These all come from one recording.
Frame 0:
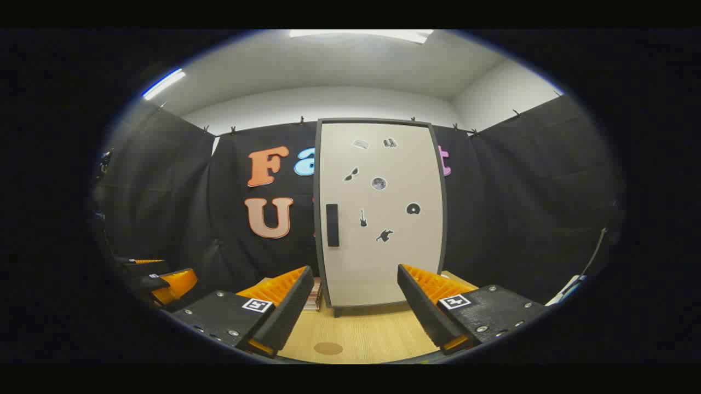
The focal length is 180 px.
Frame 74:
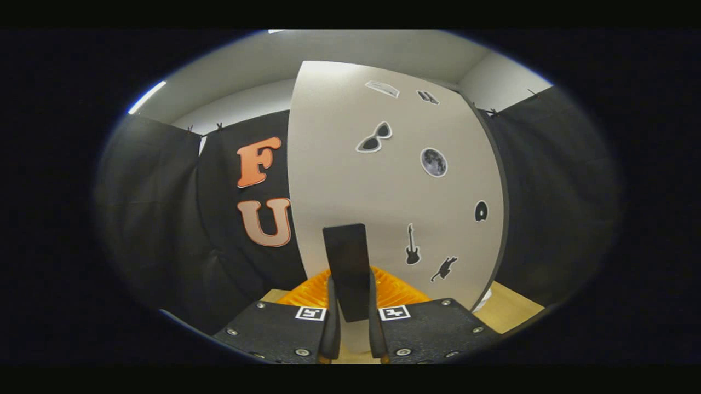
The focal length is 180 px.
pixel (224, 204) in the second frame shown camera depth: 870 mm
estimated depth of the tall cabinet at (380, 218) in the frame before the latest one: 531 mm
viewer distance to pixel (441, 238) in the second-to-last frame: 524 mm
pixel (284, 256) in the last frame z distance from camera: 905 mm
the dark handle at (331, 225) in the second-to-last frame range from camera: 523 mm
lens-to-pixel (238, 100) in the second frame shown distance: 1185 mm
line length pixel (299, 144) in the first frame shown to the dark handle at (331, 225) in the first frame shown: 878 mm
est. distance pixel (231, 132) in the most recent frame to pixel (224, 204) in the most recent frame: 561 mm
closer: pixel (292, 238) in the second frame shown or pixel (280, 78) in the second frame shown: Pixel (292, 238) in the second frame shown
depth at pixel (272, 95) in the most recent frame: 1217 mm
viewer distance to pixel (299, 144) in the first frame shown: 1140 mm
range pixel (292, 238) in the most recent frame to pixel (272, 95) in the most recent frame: 1462 mm
